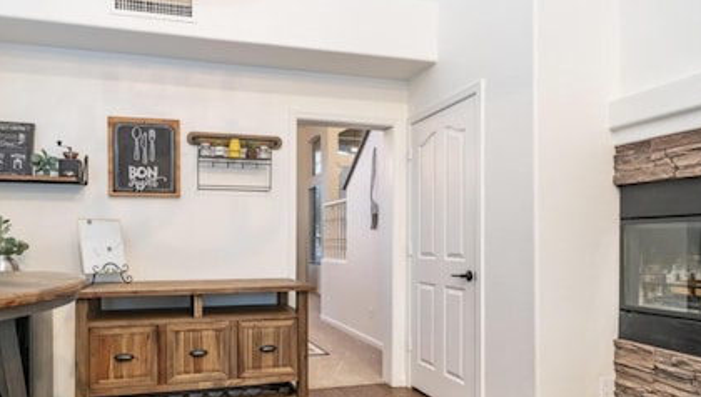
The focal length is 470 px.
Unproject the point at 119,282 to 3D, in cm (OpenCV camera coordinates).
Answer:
(-159, 58, 305)

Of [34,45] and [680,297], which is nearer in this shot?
[680,297]

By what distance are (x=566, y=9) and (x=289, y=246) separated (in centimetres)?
226

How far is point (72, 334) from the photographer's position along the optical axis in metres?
3.00

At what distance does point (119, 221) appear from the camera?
3119 millimetres

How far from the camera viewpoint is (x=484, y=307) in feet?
9.75

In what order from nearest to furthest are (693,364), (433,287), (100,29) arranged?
(693,364) < (100,29) < (433,287)

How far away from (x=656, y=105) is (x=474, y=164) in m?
0.95

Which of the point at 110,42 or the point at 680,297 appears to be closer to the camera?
the point at 680,297

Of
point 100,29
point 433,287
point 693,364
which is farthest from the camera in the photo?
point 433,287

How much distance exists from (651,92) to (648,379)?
4.78 ft

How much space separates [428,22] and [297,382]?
2.65m

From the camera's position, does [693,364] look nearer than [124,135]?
Yes

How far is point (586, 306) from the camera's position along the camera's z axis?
273cm

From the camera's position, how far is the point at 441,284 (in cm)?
344

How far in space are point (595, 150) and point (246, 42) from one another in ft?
7.19

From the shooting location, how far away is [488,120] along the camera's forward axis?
10.0 ft

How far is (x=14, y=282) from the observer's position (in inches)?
53.1

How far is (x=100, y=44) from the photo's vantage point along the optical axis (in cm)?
307

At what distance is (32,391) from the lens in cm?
277

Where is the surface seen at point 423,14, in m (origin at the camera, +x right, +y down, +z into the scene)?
(0.49, -1.30, 3.58)

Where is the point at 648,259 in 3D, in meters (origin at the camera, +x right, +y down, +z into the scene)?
(1.57, 0.34, 2.75)

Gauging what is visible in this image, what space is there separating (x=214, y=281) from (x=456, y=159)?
186cm
